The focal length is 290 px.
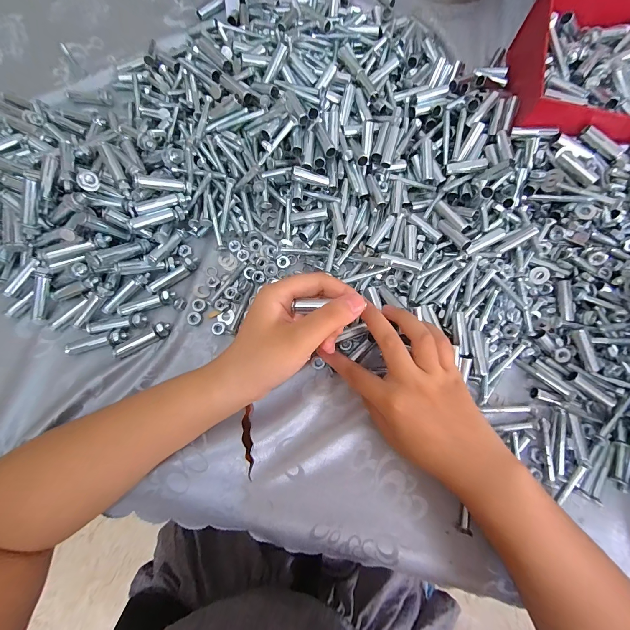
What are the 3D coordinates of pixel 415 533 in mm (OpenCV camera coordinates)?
(84, 184, 249)

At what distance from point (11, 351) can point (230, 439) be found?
22.9 cm

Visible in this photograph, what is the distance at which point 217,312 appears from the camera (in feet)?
0.952

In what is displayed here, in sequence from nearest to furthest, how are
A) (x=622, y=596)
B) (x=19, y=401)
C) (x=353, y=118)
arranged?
(x=622, y=596)
(x=19, y=401)
(x=353, y=118)

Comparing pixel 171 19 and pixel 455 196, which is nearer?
pixel 455 196

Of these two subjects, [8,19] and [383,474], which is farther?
[8,19]

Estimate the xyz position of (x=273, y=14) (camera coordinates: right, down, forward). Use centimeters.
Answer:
(-5.0, -35.8, 35.2)

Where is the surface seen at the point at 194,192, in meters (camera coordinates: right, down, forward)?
(-0.124, -0.126, 0.303)

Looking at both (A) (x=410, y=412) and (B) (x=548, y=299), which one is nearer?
(A) (x=410, y=412)

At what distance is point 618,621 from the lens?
0.193 meters

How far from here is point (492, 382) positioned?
0.892 feet

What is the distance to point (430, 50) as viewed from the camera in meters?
0.354

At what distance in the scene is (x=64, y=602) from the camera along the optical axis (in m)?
0.842

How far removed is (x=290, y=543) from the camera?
255 millimetres

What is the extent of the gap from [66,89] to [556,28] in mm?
556

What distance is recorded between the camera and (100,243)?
0.892 feet

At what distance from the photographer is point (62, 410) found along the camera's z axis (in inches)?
10.29

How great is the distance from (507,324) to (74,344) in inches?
16.10

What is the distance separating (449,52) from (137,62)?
39.2 centimetres

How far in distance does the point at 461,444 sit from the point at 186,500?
23.2cm

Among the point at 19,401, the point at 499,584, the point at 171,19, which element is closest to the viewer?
the point at 499,584

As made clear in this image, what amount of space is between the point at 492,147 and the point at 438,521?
0.361 meters

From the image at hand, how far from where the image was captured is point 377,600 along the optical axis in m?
0.336
